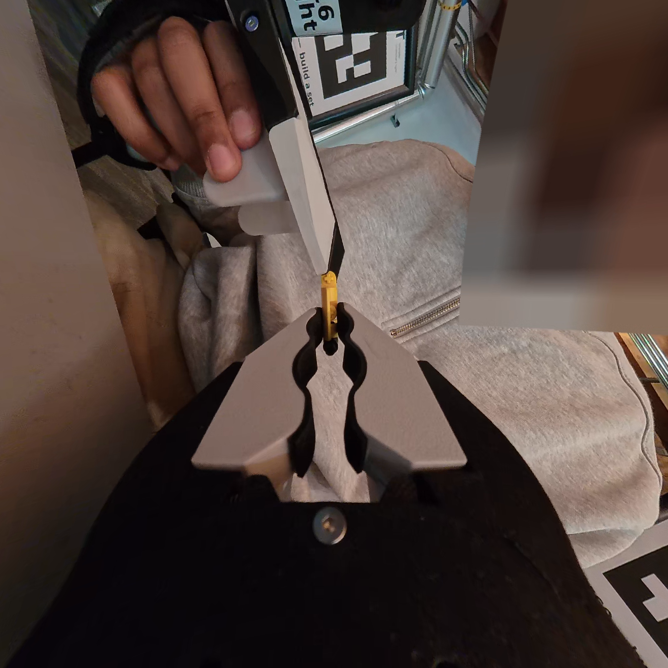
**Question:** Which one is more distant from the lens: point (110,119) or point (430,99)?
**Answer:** Point (430,99).

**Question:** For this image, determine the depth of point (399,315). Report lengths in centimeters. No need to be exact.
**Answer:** 26 cm.

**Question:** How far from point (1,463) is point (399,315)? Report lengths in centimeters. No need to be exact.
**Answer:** 24 cm.

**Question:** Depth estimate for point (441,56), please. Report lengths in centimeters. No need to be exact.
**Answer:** 234 cm.

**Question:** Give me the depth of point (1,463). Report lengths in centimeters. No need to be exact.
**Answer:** 7 cm.

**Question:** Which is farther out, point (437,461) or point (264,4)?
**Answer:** Point (264,4).

